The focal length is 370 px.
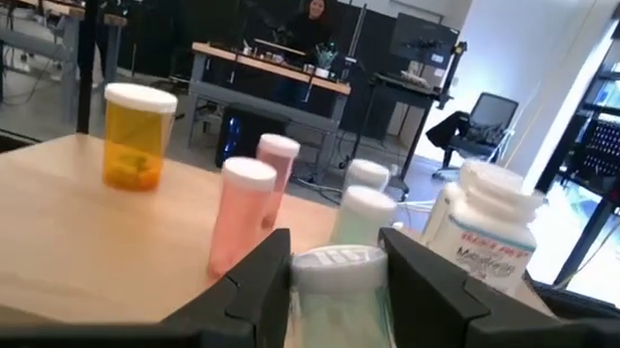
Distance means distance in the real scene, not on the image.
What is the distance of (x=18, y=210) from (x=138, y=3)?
13.836 ft

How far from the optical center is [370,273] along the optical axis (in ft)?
0.313

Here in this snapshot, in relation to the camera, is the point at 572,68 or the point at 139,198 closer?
the point at 139,198

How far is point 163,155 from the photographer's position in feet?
0.895

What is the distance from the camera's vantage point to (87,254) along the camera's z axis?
7.20 inches

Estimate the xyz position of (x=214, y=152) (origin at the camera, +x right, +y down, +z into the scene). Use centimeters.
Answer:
(-77.5, -17.4, 302.9)

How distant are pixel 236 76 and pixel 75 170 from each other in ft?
9.685

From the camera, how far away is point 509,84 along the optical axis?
4.399m

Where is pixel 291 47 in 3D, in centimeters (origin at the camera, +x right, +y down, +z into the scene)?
(-14.9, -103.7, 307.2)

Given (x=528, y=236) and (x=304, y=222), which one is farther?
(x=304, y=222)

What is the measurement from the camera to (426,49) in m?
3.183

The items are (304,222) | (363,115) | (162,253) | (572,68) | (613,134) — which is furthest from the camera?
(572,68)

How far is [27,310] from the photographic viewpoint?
0.146 meters

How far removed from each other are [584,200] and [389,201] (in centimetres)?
357.9

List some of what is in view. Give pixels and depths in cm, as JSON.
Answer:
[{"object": "orange bottle", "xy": [138, 134], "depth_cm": 25.4}, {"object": "pale green bottle", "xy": [336, 311], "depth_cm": 9.6}]

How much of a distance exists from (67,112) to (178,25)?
141.2 cm

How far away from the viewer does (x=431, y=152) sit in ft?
15.526

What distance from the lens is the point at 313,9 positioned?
3.127 metres
